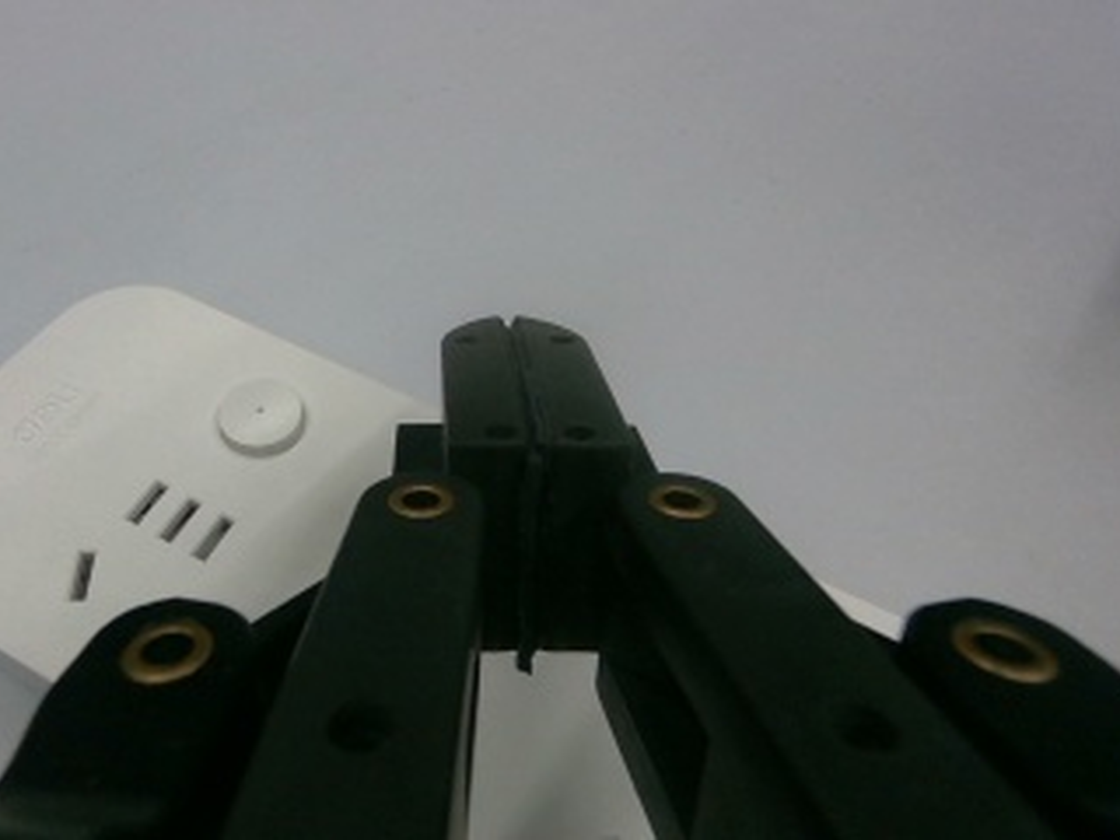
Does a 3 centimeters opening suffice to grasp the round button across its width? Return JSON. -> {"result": true}
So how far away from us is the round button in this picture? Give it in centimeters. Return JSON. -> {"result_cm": 12.8}
